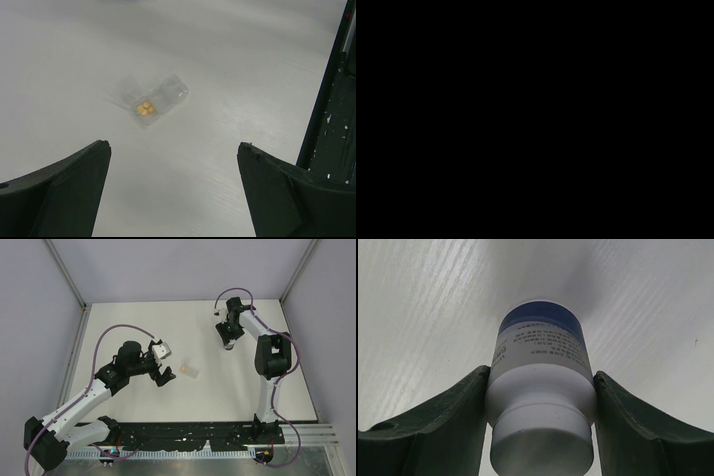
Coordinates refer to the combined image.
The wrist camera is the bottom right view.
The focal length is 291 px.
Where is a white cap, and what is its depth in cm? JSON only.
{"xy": [541, 448], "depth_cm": 10.2}
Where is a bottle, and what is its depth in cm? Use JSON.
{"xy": [540, 346], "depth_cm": 12.4}
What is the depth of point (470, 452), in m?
0.11
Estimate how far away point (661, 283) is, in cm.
16.4
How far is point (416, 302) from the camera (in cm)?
16.3
